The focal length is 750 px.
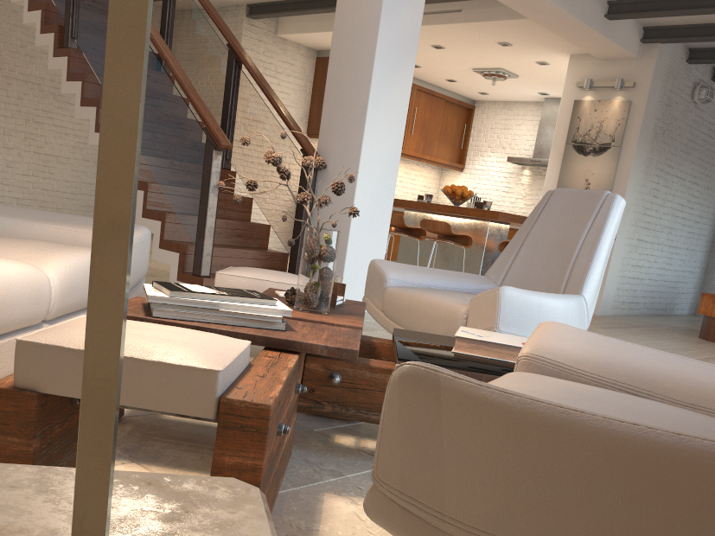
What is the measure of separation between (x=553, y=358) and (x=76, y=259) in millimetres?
1885

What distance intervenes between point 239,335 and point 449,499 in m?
1.06

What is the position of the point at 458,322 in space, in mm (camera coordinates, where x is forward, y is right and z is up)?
(3150, 420, -227)

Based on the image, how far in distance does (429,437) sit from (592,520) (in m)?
0.24

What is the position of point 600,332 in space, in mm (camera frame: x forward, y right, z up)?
(6900, 2199, -591)

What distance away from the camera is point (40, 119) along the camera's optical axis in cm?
970

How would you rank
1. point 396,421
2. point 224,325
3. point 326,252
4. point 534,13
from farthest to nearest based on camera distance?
point 534,13
point 326,252
point 224,325
point 396,421

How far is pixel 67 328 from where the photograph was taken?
1504mm

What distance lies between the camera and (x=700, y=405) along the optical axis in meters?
1.60

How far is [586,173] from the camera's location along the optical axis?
8856mm

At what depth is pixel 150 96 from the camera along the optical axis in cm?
562

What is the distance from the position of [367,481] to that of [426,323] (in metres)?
1.34

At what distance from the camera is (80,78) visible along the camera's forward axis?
20.3 feet

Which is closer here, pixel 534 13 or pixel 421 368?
pixel 421 368

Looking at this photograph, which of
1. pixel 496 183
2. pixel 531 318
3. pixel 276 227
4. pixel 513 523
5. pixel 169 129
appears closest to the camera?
pixel 513 523

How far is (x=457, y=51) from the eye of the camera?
978cm

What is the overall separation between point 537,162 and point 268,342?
10.4m

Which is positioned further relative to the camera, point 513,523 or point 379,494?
point 379,494

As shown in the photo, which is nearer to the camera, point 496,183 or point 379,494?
point 379,494

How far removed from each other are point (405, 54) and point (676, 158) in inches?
200

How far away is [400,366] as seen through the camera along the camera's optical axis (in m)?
1.07

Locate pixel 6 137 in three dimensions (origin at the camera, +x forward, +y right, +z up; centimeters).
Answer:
(942, -429, 157)

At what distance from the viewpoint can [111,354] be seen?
32 cm
